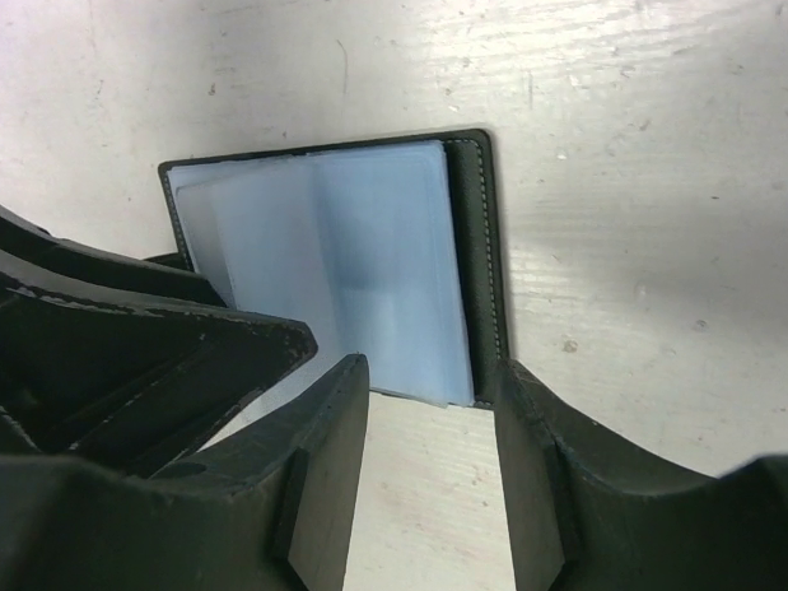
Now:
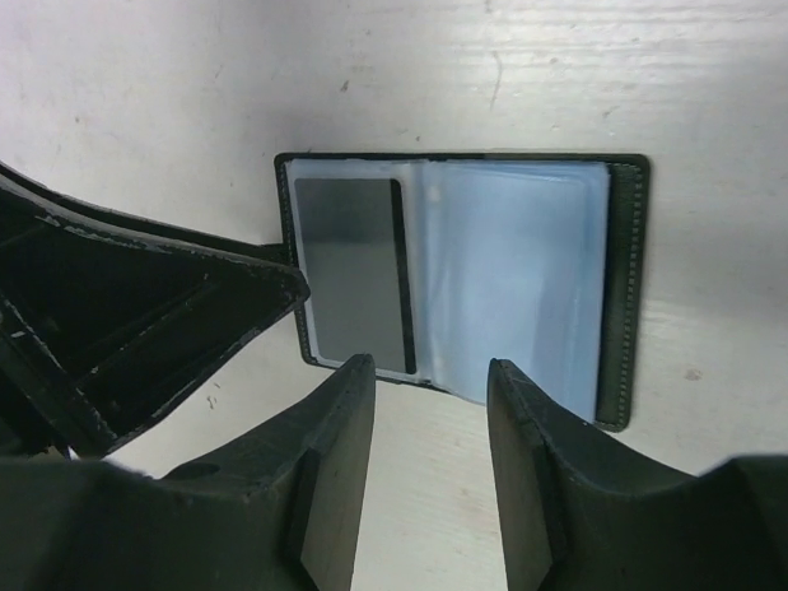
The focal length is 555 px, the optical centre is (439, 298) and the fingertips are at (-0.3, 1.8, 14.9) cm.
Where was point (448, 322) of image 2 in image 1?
[334, 318]
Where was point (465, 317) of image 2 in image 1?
[346, 311]
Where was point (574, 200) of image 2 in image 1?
[419, 181]
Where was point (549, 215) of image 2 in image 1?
[399, 198]
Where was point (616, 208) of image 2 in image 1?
[462, 184]
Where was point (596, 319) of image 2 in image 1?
[456, 298]
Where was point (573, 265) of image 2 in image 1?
[427, 245]
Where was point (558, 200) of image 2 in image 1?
[405, 182]
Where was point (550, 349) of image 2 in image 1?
[425, 333]
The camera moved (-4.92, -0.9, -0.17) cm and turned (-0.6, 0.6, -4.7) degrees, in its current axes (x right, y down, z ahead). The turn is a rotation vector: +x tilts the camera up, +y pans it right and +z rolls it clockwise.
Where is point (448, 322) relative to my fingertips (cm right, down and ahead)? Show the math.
In image 1: (334, 318)
Lens distortion: small
With the camera's turn undone = (334, 318) rotated by (0.6, -0.6, 4.7) degrees = (327, 303)
Disparity in x = 327 - 448 = -121 px
Pixels from centre = 327 - 439 = -112 px
Depth = (focal length × move right - pixels from centre × move ahead) / disparity = (555 × (-4.92) - (-112) × (-0.17)) / (-121) = (-2730.6 - 19.04) / (-121) = -2749.64 / (-121) = 22.7 cm
Right of the camera = (x - centre x) × depth / focal length = (448 - 439) × 22.7 / 555 = 0.4 cm
Down from the camera = (y - centre y) × depth / focal length = (322 - 298) × 22.7 / 555 = 1.0 cm
From the fingertips = (right, down, depth) - fingertips = (0.4, 1.0, 22.7) - (-0.3, 1.8, 14.9) = (0.7, -0.8, 7.8) cm
Between the fingers? no
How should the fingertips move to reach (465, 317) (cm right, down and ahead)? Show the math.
In image 1: (346, 311)
Lens distortion: small
With the camera's turn undone = (346, 311) rotated by (0.6, -0.6, 4.7) degrees = (340, 297)
Disparity in x = 340 - 465 = -125 px
Pixels from centre = 340 - 439 = -99 px
Depth = (focal length × move right - pixels from centre × move ahead) / disparity = (555 × (-4.92) - (-99) × (-0.17)) / (-125) = (-2730.6 - 16.83) / (-125) = -2747.43 / (-125) = 22.0 cm
Right of the camera = (x - centre x) × depth / focal length = (465 - 439) × 22.0 / 555 = 1.0 cm
Down from the camera = (y - centre y) × depth / focal length = (317 - 298) × 22.0 / 555 = 0.8 cm
From the fingertips = (right, down, depth) - fingertips = (1.0, 0.8, 22.0) - (-0.3, 1.8, 14.9) = (1.3, -1.0, 7.1) cm
Between the fingers? no
